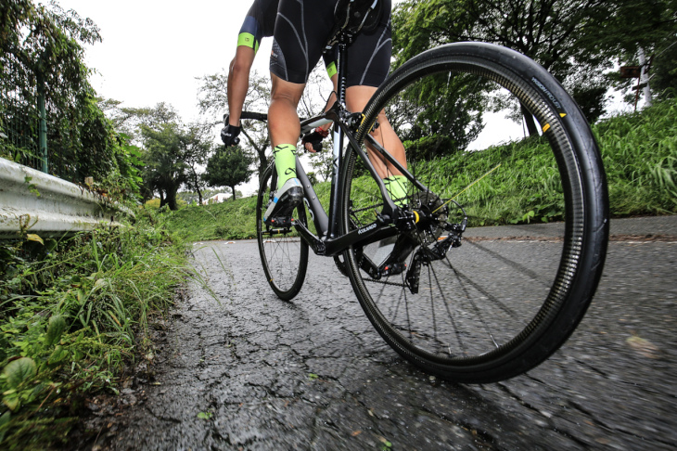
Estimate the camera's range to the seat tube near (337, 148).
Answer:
About 110.8 centimetres
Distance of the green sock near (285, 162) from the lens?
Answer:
About 129.1 centimetres
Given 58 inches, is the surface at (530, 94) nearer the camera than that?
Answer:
Yes
